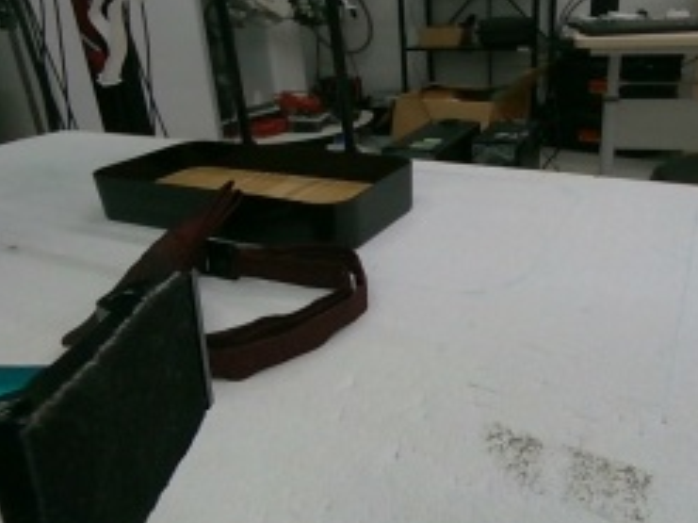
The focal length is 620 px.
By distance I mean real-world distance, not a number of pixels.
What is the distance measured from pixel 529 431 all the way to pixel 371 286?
0.407ft

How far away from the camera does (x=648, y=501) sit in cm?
16.0

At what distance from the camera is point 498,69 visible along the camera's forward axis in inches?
121.46

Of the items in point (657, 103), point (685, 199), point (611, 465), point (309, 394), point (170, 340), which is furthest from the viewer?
point (657, 103)

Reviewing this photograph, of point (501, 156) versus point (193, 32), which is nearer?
point (501, 156)

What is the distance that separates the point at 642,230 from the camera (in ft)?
1.082

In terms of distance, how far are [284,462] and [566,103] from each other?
9.126ft

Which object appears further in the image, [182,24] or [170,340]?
[182,24]

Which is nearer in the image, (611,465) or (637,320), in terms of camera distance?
(611,465)

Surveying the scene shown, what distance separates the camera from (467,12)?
3135 millimetres

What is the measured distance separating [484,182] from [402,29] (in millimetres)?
2963

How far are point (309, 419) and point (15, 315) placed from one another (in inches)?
6.84

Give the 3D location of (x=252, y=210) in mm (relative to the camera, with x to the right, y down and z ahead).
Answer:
(-52, -28, 350)

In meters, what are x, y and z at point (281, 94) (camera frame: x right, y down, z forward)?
(-0.321, -0.816, 3.073)

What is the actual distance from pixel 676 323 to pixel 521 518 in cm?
12.7

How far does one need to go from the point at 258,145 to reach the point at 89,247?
5.55 inches

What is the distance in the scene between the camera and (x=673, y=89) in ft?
6.899

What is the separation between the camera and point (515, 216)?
36.6cm

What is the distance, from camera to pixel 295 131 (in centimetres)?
289.7

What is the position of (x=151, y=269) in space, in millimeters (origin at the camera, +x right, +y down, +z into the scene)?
(-90, 4, 294)

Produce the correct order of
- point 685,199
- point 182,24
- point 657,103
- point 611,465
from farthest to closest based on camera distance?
1. point 182,24
2. point 657,103
3. point 685,199
4. point 611,465

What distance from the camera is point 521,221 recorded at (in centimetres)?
35.8

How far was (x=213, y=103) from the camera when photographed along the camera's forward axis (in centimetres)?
275.3
